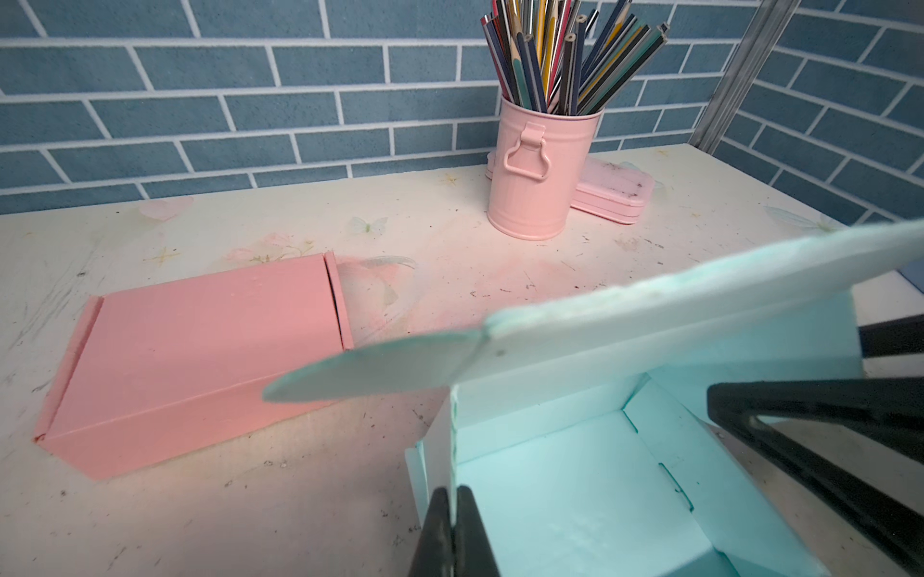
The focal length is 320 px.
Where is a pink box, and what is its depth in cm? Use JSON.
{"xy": [178, 349], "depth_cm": 19.3}
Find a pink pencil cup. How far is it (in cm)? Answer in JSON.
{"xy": [544, 143], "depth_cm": 28.8}
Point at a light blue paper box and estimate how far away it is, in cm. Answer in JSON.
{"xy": [608, 485], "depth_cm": 19.5}
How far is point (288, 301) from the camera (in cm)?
22.5
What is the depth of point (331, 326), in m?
0.212
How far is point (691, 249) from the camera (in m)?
0.364
